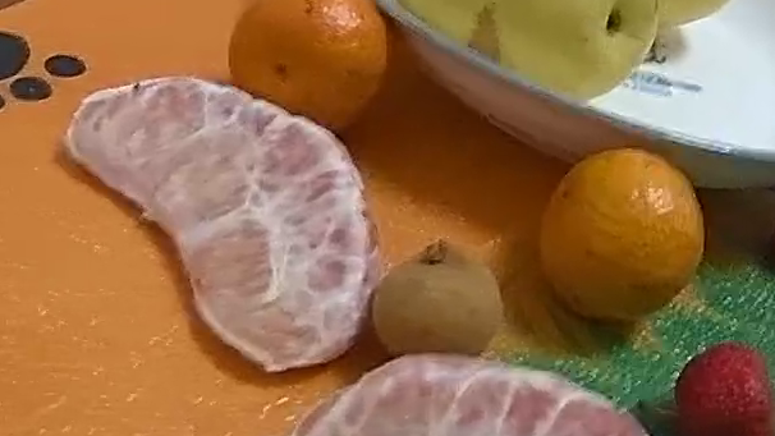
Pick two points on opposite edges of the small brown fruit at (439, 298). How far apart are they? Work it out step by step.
True size ~ 2.6 cm
Endpoints: (372, 298), (500, 298)
Size in the image = 500 - 372 = 128 px
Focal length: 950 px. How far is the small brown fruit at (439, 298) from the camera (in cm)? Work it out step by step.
Distance = focal length * true size / size in the image = 950 * 2.6 / 128 = 19.3 cm
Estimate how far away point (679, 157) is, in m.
0.216
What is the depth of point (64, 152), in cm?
24.2
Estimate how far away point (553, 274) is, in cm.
21.0
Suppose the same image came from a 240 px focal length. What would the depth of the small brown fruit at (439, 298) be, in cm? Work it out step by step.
Distance = focal length * true size / size in the image = 240 * 2.6 / 128 = 4.9 cm
